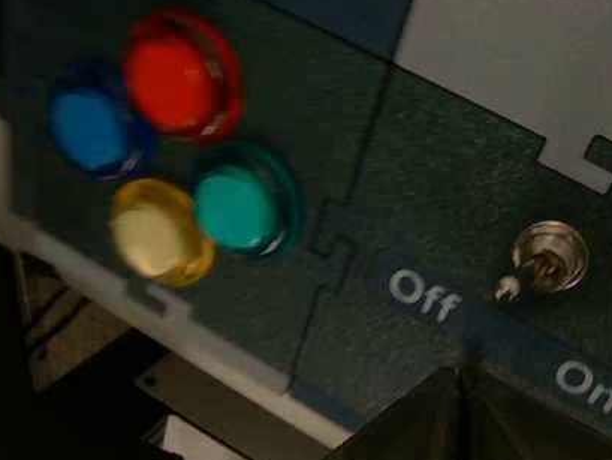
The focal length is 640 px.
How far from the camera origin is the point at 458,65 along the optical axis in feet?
0.42

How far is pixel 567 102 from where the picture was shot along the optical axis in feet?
0.40

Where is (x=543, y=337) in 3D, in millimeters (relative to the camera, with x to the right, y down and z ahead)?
(56, 25, 141)

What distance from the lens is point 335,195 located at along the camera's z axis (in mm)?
156

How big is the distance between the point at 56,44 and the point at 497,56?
11.7 centimetres

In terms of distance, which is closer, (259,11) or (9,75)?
(259,11)

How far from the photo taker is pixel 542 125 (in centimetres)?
12.4

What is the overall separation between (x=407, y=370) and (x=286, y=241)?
1.82 inches

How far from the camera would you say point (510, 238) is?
0.14 meters

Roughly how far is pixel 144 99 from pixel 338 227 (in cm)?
5.4

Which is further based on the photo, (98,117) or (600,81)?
(98,117)

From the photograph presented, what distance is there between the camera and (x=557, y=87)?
4.73 inches

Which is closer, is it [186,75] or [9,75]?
[186,75]

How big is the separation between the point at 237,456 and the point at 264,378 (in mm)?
299

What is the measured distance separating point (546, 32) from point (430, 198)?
43 mm

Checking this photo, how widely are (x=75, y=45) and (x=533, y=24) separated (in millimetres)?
117

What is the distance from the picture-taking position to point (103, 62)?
0.18 metres

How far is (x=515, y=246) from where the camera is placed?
13.6 centimetres

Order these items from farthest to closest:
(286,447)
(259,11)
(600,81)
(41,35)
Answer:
(286,447) → (41,35) → (259,11) → (600,81)

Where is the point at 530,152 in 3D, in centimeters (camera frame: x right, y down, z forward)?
(4.6, -1.6, 12.7)

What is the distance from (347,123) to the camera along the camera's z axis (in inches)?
5.79

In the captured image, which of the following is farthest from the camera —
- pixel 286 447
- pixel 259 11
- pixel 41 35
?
pixel 286 447

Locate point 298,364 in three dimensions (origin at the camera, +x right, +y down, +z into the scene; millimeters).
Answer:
(-2, 39, 184)
